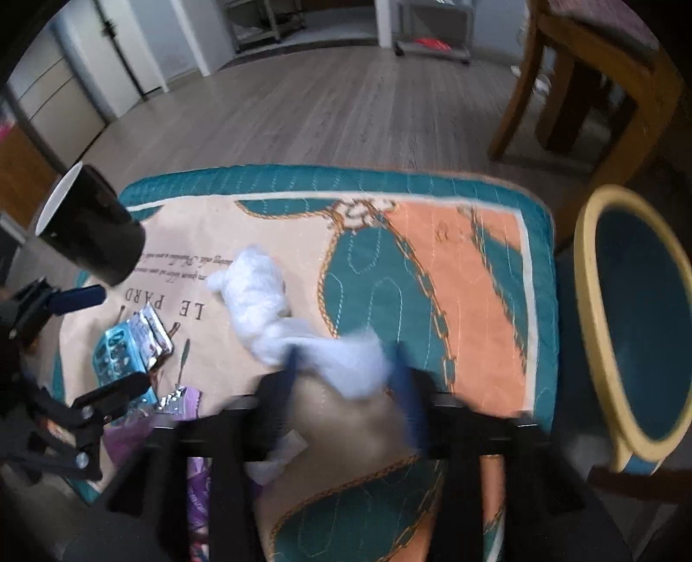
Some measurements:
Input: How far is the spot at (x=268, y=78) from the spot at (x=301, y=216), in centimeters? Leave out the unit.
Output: 114.5
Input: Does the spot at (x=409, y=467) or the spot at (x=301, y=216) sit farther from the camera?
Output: spot at (x=301, y=216)
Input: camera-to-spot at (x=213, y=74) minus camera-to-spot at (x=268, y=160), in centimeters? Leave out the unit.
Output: 52.1
